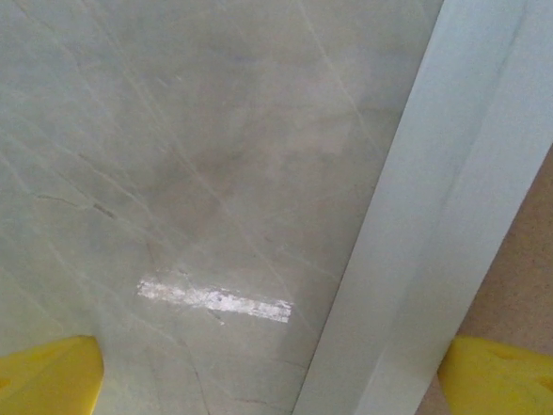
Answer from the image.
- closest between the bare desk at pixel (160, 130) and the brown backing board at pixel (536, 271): The bare desk
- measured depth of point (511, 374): 0.069 metres
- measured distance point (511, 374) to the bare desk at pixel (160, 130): 0.084 metres
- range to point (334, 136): 0.088 metres
